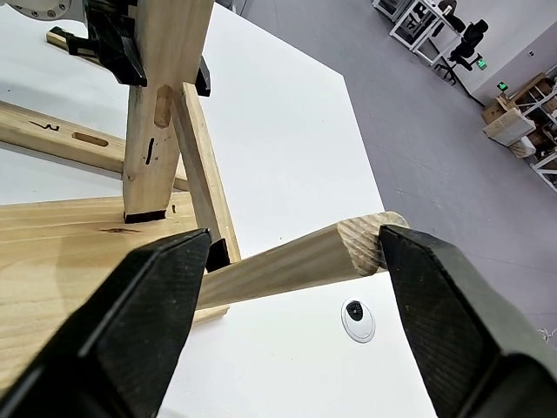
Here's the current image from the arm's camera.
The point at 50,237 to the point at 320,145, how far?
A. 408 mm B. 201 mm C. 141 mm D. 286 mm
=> A. 408 mm
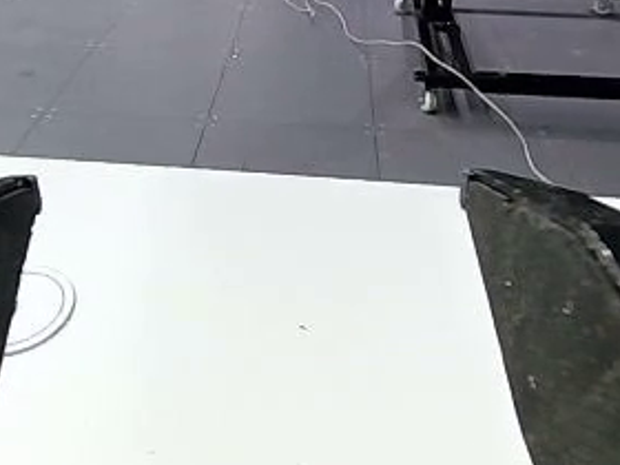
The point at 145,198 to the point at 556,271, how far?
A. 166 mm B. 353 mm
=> B. 353 mm
